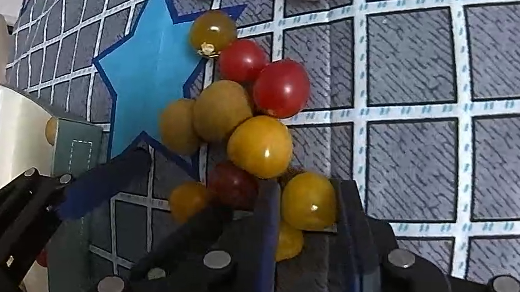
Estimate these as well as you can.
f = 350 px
1. Which way would a fan aimed from the red tomato at [281, 90] at the blue star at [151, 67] push the air, left or right as seen by the camera?
left
2. In a photo editor, should I drag the red tomato at [281, 90] left or right to bring it horizontally closer to the blue star?
left
3. Is the sign of range_to(the blue star) minus range_to(the red tomato at [281, 90]) positive or negative?
positive
4. If this photo were converted to a disparity image with closer points shown lighter, which would be darker, the red tomato at [281, 90] or the blue star?
the blue star
